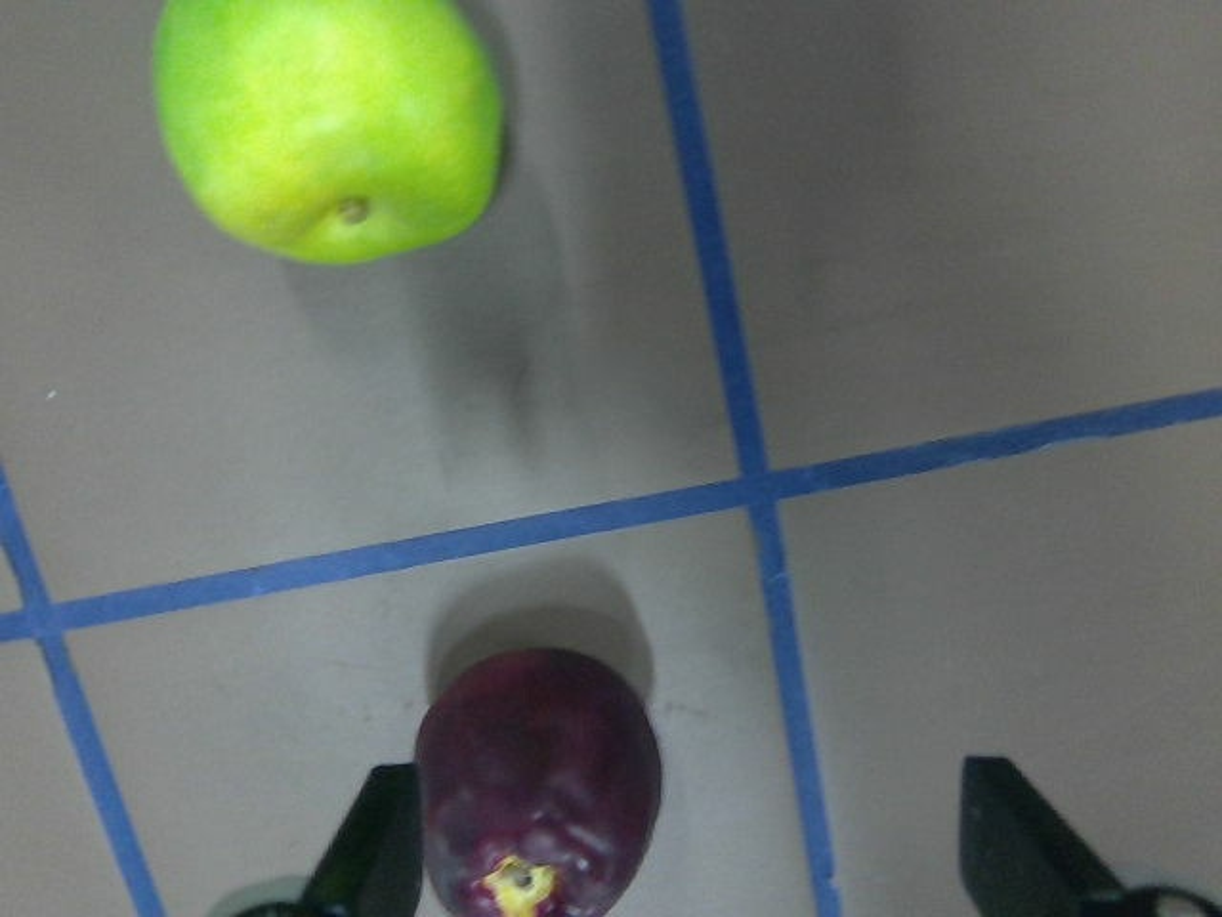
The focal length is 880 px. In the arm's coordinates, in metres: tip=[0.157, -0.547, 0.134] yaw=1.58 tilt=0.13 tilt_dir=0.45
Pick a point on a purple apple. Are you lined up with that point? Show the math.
Purple apple: pixel (537, 774)
Going straight down, the gripper lands at: (632, 550)
Gap right in the image ~ -0.029 m
Gap up in the image ~ -0.042 m
Image right, in the arm's axes = (cos(yaw), sin(yaw)) = (cos(1.58), sin(1.58)) = (-0.009, 1.000)
Image up, in the arm's axes = (-sin(yaw), cos(yaw)) = (-1.000, -0.009)
Move = gap right * image right + gap up * image up = -0.029 * (-0.009, 1.000) + (-0.042) * (-1.000, -0.009) = (0.042, -0.029) m
New position = tip + move = (0.157, -0.547) + (0.042, -0.029) = (0.199, -0.576) m
Length of the move = sqrt(0.042**2 + (-0.029)**2) = 0.051 m
Lined up (within 0.02 m)? 0.051 >= 0.02, so no
